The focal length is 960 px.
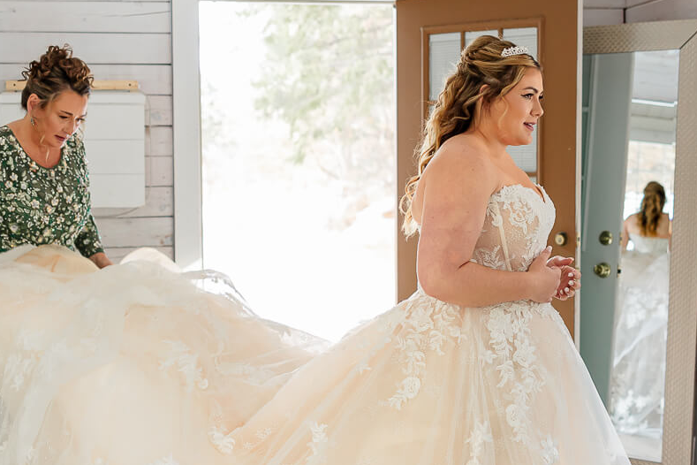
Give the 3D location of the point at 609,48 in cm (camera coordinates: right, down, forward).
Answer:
(116, -82, 440)

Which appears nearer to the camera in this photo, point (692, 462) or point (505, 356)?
point (505, 356)

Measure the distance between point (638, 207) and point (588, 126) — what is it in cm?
44

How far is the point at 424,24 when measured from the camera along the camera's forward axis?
4336mm

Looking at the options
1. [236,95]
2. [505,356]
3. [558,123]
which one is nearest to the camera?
[505,356]

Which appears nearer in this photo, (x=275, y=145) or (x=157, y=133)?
(x=157, y=133)

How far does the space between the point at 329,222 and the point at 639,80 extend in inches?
274

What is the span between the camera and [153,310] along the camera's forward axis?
2.74m

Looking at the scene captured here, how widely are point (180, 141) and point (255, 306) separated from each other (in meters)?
5.09

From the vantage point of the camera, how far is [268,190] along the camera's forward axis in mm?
11104

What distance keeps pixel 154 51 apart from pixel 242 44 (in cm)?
644

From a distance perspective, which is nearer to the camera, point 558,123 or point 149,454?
point 149,454

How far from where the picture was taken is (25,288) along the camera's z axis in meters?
2.93

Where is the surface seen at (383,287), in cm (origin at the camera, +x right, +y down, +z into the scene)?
(39, 62, 1067)

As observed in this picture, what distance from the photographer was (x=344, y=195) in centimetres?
1103

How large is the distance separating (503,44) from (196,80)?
201cm

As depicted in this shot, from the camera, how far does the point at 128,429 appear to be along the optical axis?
2546 millimetres

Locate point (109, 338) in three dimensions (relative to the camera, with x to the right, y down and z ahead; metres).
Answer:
(-0.67, 0.30, 2.66)

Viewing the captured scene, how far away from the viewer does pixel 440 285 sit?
2.43 m

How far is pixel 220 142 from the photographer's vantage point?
35.8ft

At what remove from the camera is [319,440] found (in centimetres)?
239

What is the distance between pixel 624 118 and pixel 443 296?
7.47 ft

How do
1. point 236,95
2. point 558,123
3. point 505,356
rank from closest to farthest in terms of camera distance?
point 505,356
point 558,123
point 236,95
